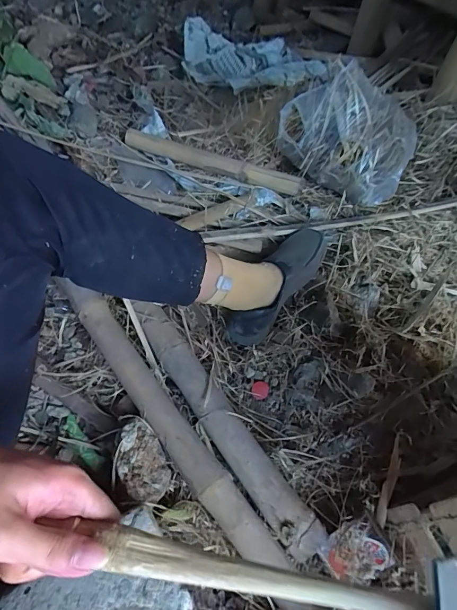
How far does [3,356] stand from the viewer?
34.4 cm

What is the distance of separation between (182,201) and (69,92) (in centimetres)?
56.5

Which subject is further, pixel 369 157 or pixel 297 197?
pixel 297 197

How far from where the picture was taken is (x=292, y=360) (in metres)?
0.659

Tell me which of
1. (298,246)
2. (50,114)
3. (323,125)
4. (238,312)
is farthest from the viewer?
(50,114)

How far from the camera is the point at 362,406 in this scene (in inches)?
24.76

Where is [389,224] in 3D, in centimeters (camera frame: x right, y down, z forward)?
(34.4, -17.3, 80.2)

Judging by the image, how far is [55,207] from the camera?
392 millimetres

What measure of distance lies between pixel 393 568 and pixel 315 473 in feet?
0.465

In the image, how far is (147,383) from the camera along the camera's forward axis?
1.858ft

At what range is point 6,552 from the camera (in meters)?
0.197

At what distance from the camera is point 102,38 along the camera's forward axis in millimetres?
1263

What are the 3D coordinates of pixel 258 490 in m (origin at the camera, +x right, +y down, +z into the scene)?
(0.040, 0.246, 0.497)

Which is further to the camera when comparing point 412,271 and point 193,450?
point 412,271

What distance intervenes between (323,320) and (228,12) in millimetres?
1520

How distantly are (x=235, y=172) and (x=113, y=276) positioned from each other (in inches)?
20.02

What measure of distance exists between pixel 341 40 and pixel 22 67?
1219 mm

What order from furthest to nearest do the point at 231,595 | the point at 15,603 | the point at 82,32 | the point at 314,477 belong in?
the point at 82,32, the point at 314,477, the point at 231,595, the point at 15,603

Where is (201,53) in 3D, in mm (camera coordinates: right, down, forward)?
(-88, -823, 1227)

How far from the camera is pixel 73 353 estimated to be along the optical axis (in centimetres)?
62.2

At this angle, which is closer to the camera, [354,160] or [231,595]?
[231,595]

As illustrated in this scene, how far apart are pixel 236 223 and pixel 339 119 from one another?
12.18 inches

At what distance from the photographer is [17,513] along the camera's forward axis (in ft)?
0.674
